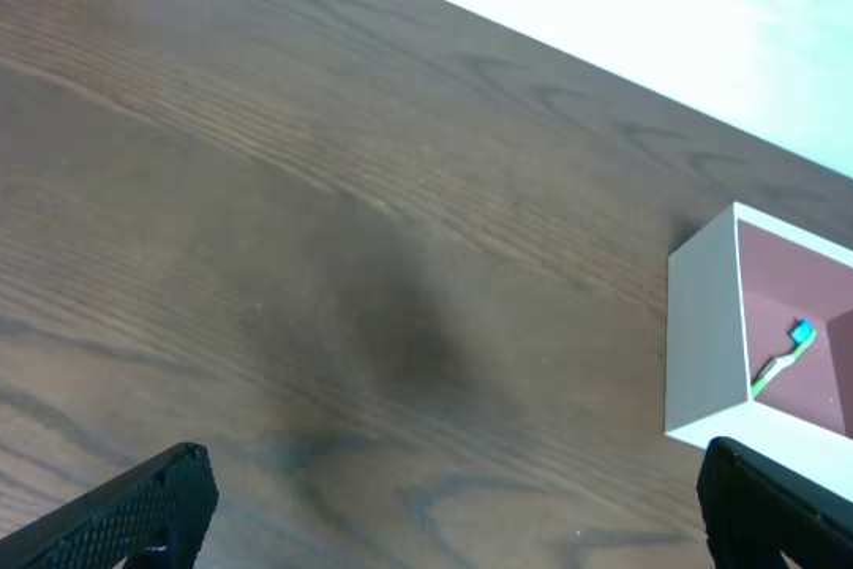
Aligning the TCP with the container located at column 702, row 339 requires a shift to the right.
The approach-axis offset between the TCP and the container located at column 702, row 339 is 286 mm.
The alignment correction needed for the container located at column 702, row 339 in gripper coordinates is 210 mm right and 151 mm down.
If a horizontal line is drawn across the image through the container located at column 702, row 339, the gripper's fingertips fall below it.
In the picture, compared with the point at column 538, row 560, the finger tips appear higher.
